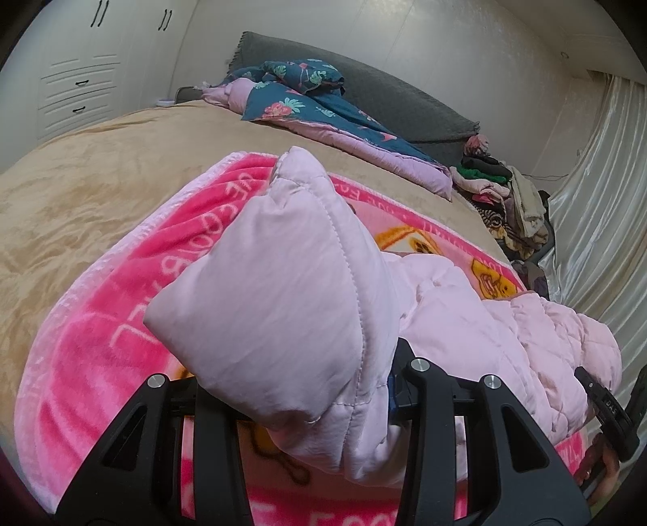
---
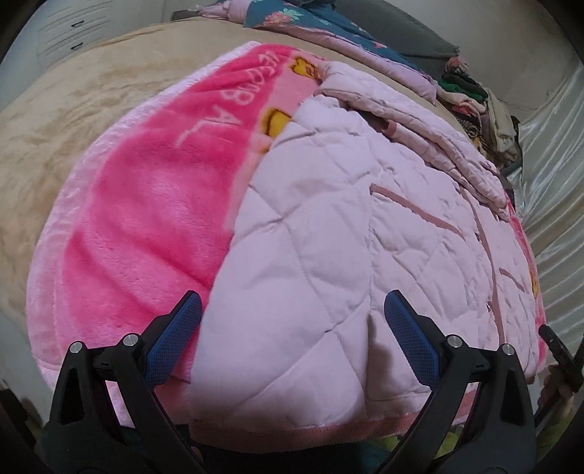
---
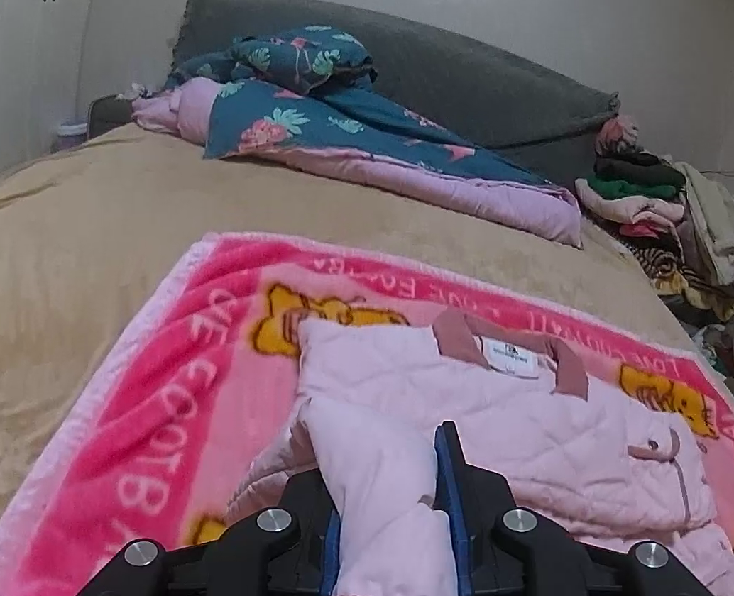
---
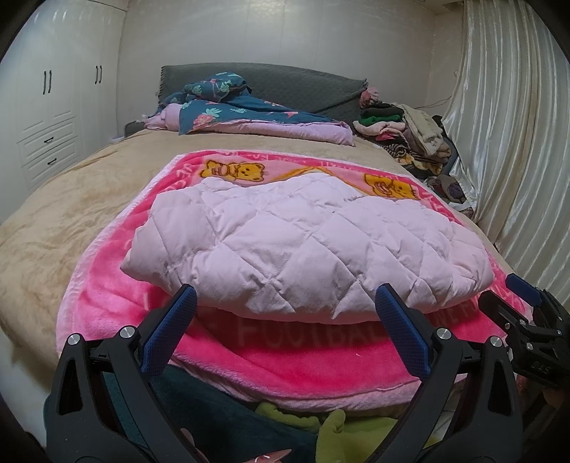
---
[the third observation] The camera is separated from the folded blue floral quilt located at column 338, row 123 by 1.261 metres.
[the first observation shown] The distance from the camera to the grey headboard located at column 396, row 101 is 1.644 metres.
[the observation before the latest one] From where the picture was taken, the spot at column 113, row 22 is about 1.799 metres away.
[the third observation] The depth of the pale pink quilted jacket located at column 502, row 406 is 0.400 metres.
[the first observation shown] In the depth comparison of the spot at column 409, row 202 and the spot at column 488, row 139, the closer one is the spot at column 409, row 202.
